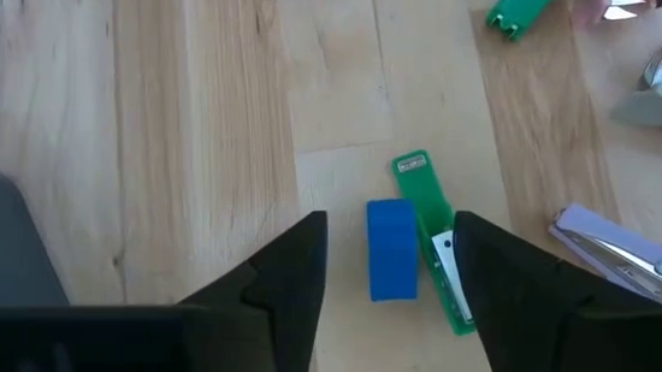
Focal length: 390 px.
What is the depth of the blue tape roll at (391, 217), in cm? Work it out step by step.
Real span ≈ 3.6 cm
Opposite edges: (391, 200), (395, 298)
Apparent span = √((395 − 391)² + (298 − 200)²) = 98 px
Depth = focal length × real span / apparent span = 390 × 3.6 / 98 = 14.3 cm
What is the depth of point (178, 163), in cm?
16.9
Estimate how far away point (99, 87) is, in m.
0.175
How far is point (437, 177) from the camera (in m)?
0.164
